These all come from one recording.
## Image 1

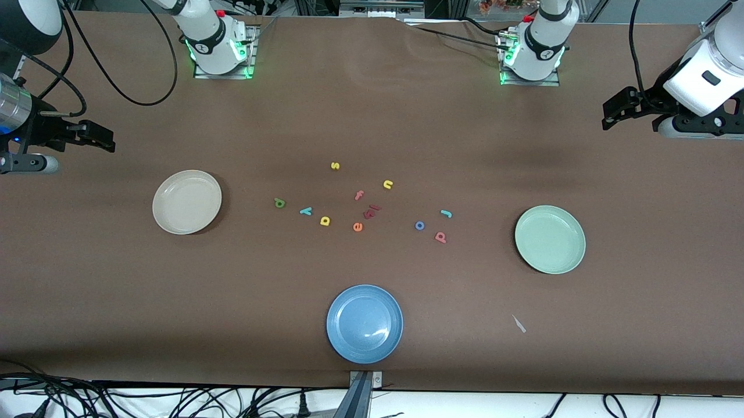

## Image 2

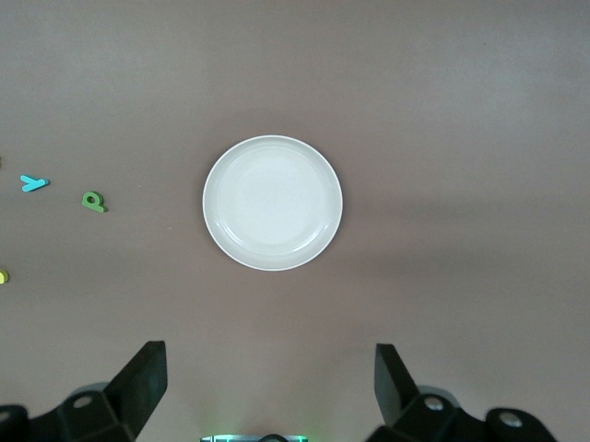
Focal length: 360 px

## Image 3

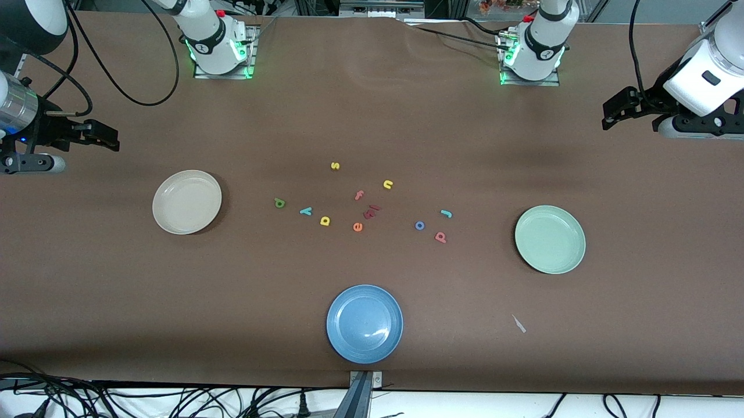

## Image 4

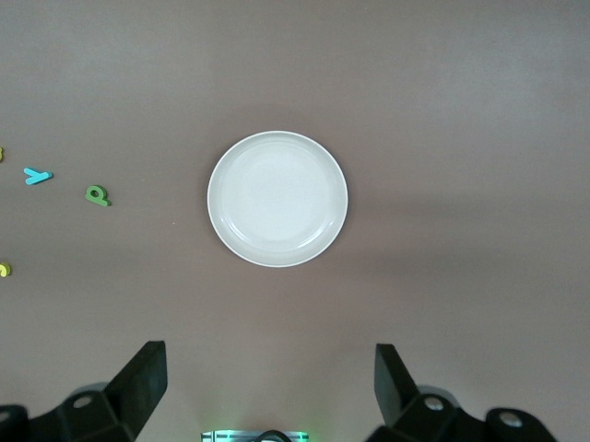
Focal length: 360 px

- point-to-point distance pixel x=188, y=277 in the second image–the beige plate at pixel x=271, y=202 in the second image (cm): 17.9
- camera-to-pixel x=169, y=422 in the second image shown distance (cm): 63.5
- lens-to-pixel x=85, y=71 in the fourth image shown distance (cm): 46.7
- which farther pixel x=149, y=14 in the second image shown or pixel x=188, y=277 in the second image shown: pixel x=188, y=277 in the second image shown
